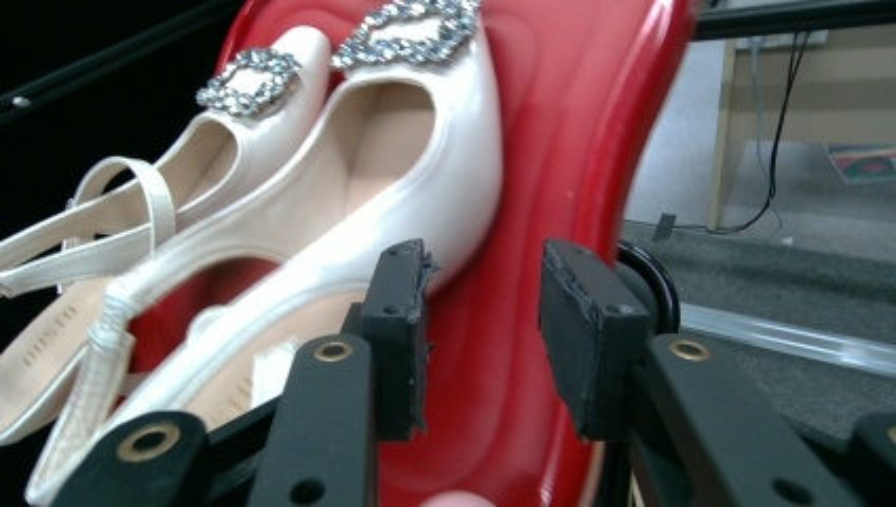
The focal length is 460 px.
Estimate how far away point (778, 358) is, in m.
1.127
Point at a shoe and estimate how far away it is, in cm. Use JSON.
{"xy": [244, 136], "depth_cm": 20.6}
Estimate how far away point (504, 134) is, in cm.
18.7
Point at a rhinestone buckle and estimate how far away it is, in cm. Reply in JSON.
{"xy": [218, 98], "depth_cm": 21.8}
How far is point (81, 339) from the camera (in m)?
0.195
